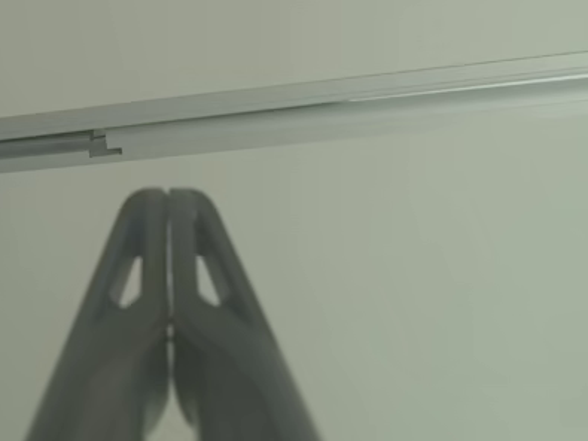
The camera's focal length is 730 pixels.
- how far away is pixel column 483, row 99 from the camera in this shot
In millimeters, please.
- Pixel column 483, row 99 sits about 801mm away.
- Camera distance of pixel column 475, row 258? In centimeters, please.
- Approximately 95cm.
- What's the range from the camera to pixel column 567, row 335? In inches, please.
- Approximately 43in.
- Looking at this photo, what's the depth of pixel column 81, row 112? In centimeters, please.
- Close to 70cm.
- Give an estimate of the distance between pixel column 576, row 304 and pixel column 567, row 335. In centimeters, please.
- That's roughly 6cm.
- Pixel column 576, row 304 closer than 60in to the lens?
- yes
